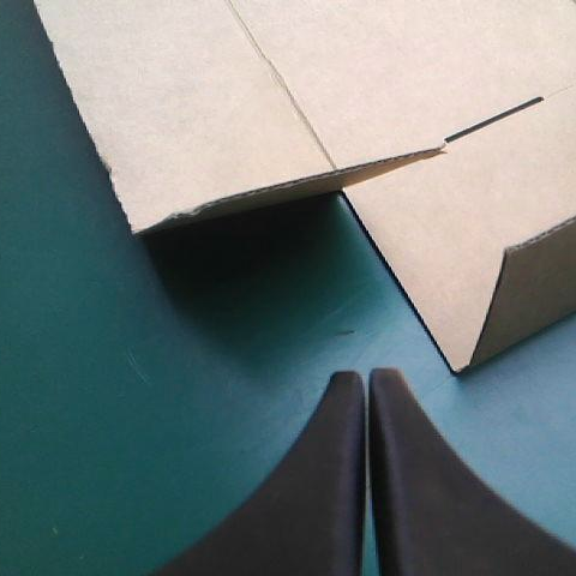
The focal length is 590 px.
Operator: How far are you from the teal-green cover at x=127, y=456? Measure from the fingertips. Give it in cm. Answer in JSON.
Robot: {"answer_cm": 15.1}
